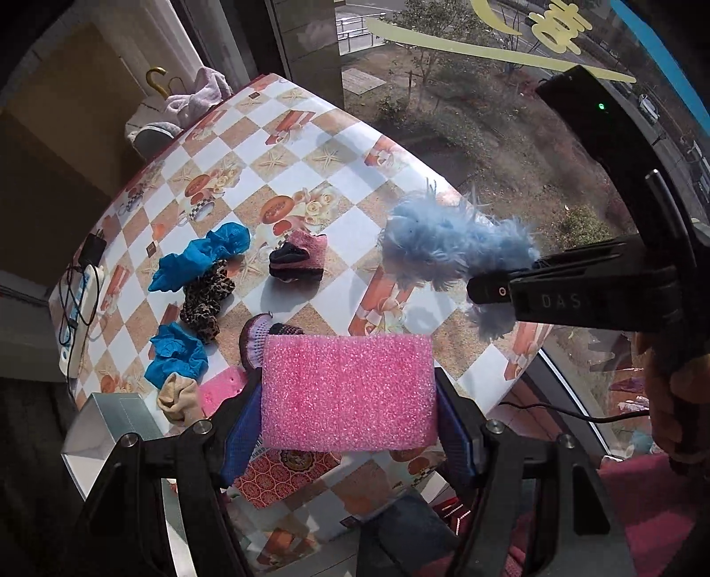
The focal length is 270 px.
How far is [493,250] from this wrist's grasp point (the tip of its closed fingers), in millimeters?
114

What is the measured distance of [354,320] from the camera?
0.32 meters

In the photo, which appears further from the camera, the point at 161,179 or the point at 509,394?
the point at 509,394

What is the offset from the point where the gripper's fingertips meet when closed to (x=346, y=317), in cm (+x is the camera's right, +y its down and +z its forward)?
(-0.1, -1.7, 19.3)

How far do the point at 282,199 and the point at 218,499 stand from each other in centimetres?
37.8

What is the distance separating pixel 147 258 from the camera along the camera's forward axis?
361mm

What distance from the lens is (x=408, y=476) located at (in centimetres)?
26.8

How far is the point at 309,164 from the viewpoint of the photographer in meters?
0.38

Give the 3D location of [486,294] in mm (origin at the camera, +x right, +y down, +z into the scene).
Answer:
(88, -5, 157)

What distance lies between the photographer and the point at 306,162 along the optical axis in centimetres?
37.8

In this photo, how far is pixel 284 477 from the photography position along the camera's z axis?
0.15 meters

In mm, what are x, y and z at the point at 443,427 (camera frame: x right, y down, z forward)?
(35, 45, 87)

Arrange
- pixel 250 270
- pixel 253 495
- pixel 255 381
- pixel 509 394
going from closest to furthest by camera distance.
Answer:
pixel 255 381
pixel 253 495
pixel 250 270
pixel 509 394

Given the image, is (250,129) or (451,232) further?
(250,129)

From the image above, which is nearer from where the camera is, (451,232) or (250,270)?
(451,232)

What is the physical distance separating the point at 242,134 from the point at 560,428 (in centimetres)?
117.0

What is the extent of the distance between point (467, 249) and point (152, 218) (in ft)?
1.63

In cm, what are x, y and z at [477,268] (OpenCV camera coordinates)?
(8.2, -2.2, 15.8)

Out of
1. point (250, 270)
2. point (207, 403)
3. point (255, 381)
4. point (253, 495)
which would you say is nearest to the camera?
point (255, 381)

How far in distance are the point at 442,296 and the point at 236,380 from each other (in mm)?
266

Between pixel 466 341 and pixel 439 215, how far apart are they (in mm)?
200

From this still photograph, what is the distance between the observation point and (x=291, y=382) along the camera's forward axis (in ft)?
0.32

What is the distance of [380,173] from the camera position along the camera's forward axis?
0.36 m

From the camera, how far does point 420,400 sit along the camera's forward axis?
9.5 cm

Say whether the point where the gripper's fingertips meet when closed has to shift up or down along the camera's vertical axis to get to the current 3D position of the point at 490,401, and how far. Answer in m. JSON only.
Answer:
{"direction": "down", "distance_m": 0.086}

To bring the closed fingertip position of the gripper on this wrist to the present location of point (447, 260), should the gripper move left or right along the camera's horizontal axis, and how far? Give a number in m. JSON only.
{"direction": "right", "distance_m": 0.060}
